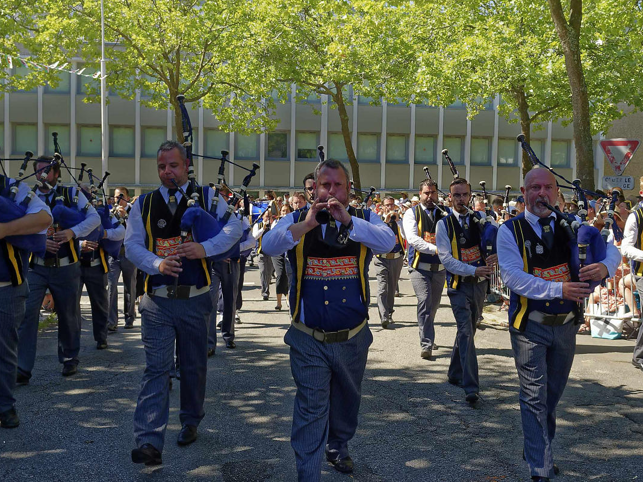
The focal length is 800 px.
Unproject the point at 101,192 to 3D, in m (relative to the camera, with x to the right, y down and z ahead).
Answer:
(-3.13, -0.70, 11.68)

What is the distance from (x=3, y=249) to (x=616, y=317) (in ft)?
24.4

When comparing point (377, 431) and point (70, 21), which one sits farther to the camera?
point (70, 21)

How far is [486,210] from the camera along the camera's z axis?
45.2 feet

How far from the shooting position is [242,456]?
5492 mm

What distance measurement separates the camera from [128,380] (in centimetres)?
778

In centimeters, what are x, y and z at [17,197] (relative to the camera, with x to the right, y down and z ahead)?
(-223, -33, 607)

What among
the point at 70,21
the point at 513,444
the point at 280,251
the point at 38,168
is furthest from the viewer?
the point at 70,21

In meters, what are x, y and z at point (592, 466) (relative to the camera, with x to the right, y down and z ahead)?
(1.79, 1.49, 5.21)

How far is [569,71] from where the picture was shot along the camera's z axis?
13.4 m

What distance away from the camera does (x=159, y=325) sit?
18.0 ft

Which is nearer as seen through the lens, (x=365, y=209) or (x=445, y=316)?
(x=365, y=209)

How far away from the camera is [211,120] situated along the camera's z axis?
38061 millimetres

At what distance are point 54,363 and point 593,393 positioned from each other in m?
5.41

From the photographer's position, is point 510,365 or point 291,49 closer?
point 510,365

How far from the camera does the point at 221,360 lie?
873 cm

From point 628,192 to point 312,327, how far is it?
3812 cm

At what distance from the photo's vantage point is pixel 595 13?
2527cm

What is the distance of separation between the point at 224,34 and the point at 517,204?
16018 mm

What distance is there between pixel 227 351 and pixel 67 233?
2422 mm

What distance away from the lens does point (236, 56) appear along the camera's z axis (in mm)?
27074

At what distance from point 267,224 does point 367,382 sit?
26.8ft

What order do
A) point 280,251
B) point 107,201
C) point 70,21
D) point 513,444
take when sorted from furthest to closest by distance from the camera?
point 70,21 > point 107,201 > point 513,444 > point 280,251
